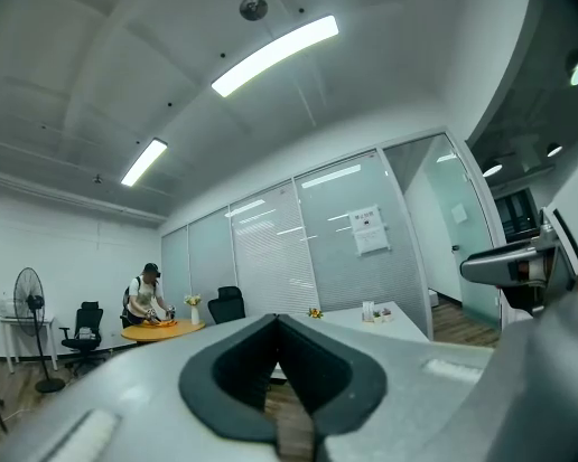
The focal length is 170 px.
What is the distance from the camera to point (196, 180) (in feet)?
9.383

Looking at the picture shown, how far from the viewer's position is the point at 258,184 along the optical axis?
2.266 meters

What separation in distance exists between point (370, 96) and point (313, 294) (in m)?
2.570

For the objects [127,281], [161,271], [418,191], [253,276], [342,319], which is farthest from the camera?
[161,271]

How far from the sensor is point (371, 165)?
67.49 inches

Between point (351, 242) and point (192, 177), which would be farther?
point (192, 177)

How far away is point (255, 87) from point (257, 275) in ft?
8.097

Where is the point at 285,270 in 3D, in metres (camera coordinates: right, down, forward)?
(-0.042, 0.455, 1.924)

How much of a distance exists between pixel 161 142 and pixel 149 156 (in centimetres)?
28.6

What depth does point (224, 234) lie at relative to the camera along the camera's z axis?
237.7 cm

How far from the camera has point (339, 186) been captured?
71.87 inches

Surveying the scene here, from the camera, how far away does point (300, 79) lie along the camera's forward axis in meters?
1.774

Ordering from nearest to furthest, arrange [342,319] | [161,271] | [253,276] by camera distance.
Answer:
[342,319]
[253,276]
[161,271]

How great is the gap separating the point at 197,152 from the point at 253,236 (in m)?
1.934

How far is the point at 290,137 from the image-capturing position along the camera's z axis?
85.70 inches

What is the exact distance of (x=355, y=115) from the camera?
6.037ft

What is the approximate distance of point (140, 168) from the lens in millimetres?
1701

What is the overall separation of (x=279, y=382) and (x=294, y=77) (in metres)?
3.052

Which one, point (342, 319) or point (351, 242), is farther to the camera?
point (351, 242)

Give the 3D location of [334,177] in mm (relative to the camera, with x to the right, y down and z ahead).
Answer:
(522, -613, 1864)

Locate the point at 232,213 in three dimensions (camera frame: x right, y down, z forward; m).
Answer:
(-0.827, -0.265, 2.382)

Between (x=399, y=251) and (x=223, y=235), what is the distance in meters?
2.229

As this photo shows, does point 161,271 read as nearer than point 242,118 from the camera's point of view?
No
